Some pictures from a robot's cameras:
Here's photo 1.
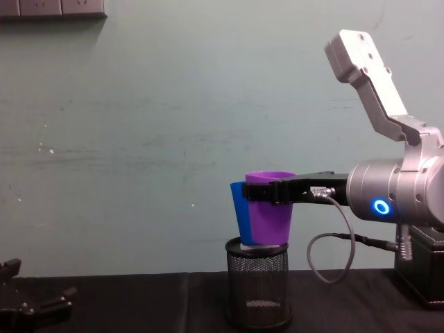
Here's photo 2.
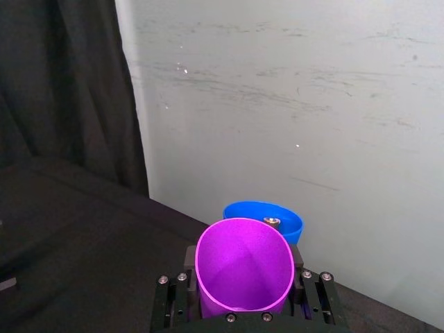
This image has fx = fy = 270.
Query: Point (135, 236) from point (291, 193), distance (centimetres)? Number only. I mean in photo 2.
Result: 41.4
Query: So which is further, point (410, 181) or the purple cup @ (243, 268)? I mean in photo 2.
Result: point (410, 181)
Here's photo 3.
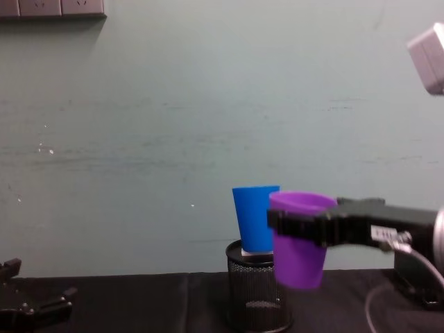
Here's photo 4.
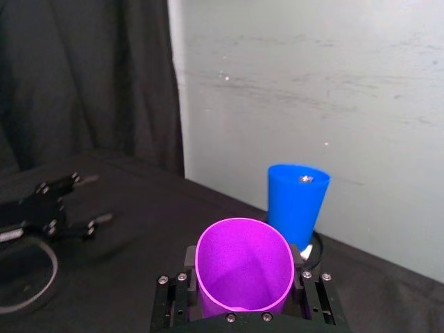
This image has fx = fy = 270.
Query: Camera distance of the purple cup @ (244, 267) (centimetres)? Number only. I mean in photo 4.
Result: 17.1
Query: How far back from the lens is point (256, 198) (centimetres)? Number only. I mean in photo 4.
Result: 93.0
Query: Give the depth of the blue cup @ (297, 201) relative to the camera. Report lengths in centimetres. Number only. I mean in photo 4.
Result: 25.8
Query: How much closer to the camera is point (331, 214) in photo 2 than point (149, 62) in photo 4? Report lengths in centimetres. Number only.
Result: 16.8
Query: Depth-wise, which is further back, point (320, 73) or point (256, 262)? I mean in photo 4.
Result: point (320, 73)
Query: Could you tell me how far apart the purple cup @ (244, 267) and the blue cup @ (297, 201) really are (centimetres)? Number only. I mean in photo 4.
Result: 10.9
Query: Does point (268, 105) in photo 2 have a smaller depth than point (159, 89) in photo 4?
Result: yes
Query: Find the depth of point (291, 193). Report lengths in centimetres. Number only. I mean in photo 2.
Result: 70.7
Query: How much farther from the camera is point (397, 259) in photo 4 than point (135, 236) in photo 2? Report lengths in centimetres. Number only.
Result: 24.6
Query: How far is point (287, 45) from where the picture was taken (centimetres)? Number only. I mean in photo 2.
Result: 54.9
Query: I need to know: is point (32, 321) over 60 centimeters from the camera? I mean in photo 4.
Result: no
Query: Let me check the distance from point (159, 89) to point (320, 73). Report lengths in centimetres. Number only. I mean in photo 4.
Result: 49.8
